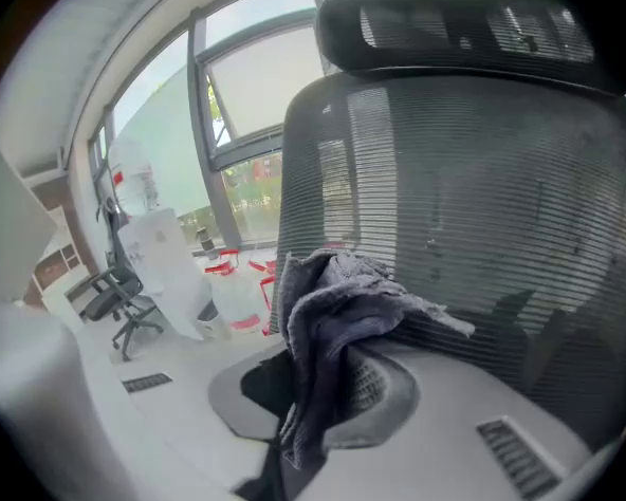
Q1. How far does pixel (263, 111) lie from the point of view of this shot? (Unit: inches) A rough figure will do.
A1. 34 inches.

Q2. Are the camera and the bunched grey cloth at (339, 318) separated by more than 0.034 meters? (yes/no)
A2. Yes.

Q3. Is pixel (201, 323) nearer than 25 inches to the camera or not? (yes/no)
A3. No.

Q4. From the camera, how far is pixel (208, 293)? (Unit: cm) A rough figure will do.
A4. 106 centimeters.

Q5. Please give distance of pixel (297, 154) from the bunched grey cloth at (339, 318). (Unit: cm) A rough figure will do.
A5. 19 centimeters.

